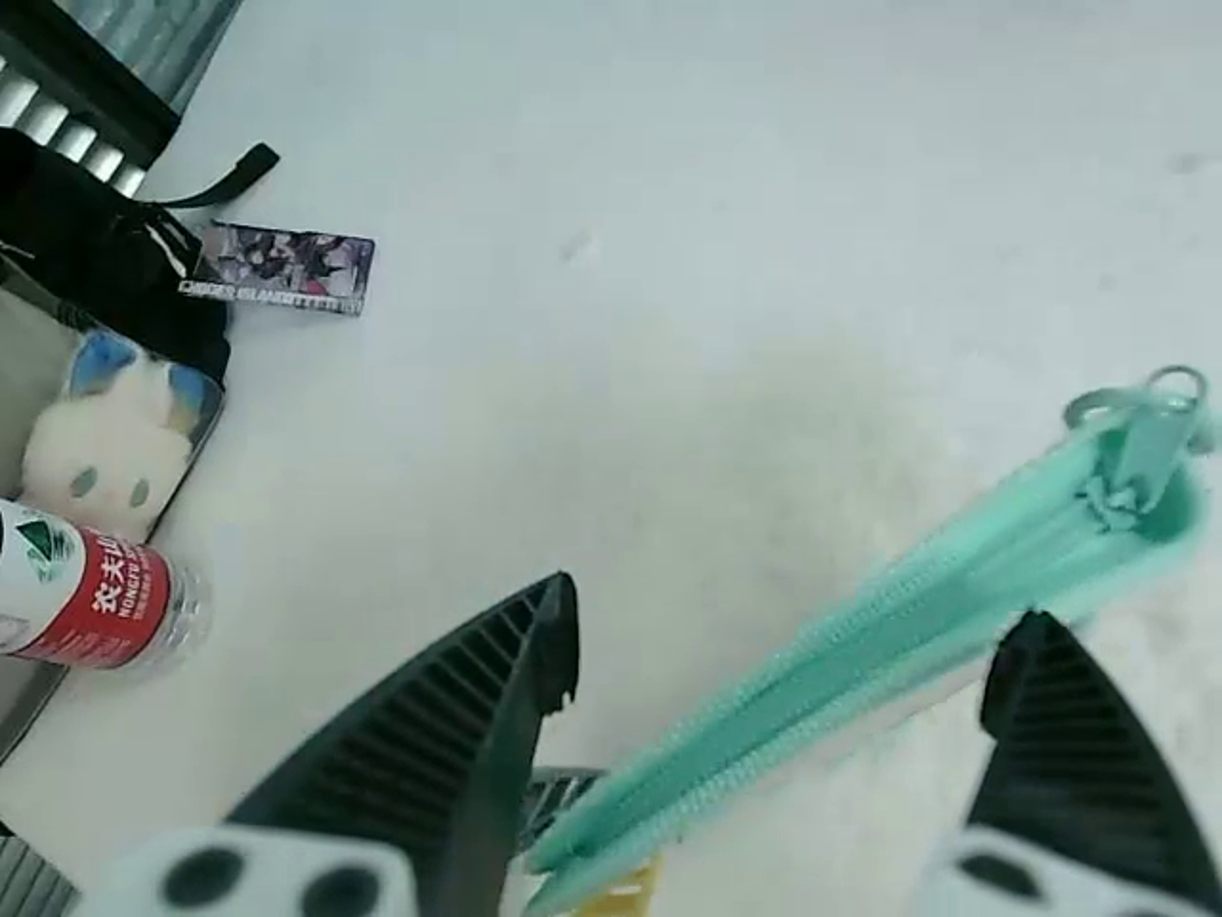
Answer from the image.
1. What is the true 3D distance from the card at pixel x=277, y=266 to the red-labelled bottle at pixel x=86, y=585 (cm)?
20.5cm.
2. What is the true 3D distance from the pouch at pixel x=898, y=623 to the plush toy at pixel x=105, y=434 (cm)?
43.4cm.
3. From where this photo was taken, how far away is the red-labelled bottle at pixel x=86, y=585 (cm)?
39.8cm.
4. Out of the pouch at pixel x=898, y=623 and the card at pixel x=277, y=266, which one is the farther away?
The card.
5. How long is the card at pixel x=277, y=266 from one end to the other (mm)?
95mm.
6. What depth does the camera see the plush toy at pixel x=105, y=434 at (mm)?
448mm.
